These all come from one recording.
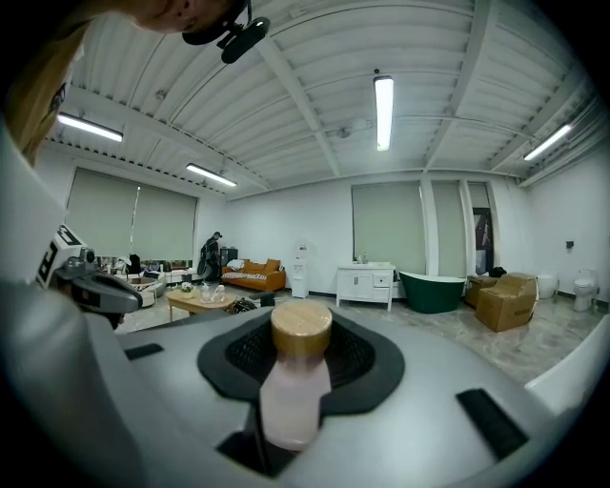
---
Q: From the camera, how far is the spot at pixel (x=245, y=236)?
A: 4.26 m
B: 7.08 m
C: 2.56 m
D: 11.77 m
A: A
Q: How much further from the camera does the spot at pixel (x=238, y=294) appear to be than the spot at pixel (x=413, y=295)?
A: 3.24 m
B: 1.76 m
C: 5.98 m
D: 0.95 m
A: D
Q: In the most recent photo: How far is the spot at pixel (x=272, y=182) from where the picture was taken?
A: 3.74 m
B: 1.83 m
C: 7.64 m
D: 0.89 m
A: A
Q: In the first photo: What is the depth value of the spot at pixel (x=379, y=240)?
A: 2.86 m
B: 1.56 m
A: A
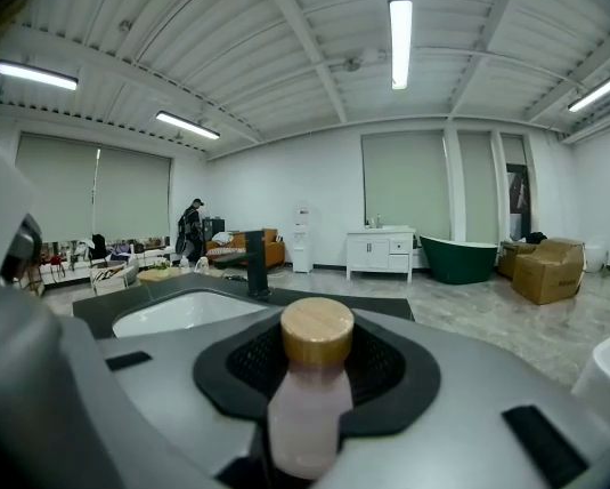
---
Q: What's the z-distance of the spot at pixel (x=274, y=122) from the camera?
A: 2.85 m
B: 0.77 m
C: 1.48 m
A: A
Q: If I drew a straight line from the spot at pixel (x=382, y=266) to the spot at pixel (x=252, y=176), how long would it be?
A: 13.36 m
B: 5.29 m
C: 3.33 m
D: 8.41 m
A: C
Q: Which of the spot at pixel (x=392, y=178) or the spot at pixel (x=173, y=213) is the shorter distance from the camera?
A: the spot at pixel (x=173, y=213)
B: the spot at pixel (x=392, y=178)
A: B
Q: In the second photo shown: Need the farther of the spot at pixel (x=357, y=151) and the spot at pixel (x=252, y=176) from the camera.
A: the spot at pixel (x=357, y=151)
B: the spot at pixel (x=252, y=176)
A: B
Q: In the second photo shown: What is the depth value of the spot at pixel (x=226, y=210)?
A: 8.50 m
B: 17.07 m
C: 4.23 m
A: C
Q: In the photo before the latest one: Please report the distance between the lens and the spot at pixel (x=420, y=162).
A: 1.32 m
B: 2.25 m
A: B
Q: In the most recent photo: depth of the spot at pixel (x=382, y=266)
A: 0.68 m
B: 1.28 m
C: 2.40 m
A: C
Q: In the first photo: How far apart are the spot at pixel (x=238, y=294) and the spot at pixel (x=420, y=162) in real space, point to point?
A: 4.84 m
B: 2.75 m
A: A
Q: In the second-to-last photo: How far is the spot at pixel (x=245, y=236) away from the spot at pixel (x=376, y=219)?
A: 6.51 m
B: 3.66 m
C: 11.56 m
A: B
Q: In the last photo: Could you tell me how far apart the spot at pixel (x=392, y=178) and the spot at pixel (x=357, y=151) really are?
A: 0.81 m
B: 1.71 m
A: A
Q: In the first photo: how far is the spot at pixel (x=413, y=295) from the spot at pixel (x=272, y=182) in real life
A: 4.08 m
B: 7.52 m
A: A
